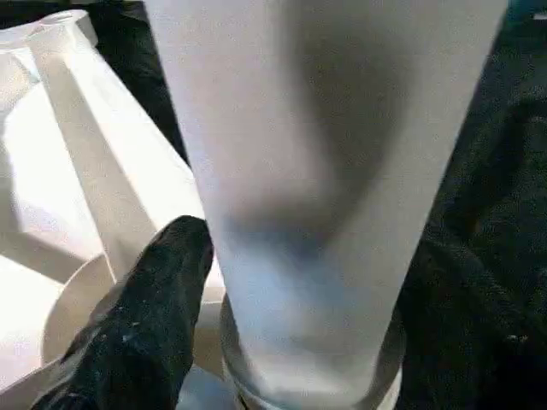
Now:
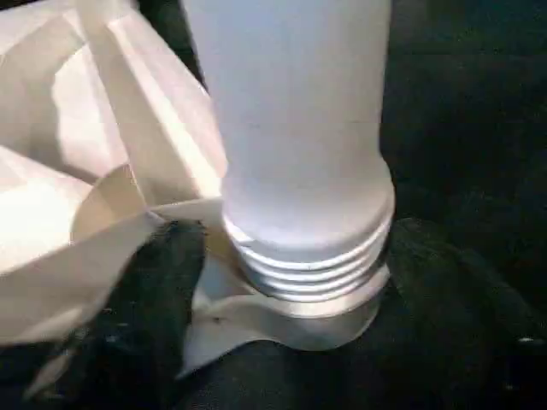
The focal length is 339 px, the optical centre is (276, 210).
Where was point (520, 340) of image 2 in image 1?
on the gripper
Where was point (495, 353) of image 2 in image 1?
on the gripper
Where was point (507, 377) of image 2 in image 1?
on the gripper
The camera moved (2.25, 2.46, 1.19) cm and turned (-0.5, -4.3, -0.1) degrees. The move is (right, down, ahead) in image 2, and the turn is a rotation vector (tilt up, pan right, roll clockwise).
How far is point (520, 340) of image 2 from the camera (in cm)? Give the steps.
Same point in image 1: it moves with the camera, so can't triangulate
Depth by eye ≈ 6.0 cm
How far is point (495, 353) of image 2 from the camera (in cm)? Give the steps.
Same point in image 1: it moves with the camera, so can't triangulate
Depth by eye ≈ 6.2 cm
